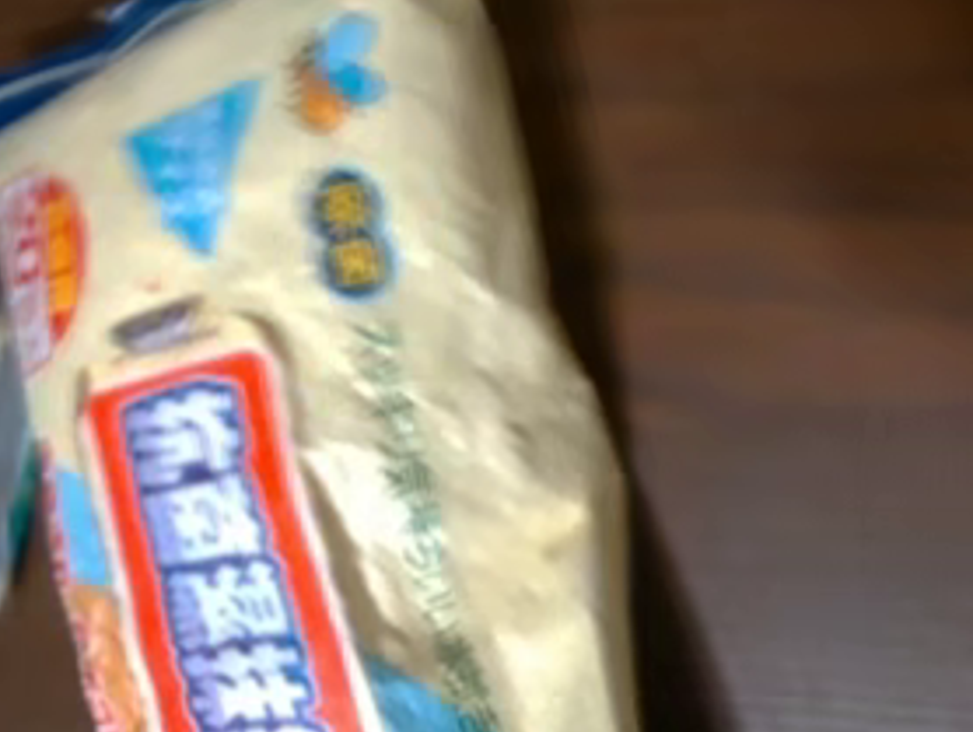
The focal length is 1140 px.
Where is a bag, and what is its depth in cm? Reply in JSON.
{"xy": [330, 495], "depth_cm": 19.6}
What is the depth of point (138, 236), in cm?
19.9
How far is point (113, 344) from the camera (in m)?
0.204
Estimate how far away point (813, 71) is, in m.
0.183
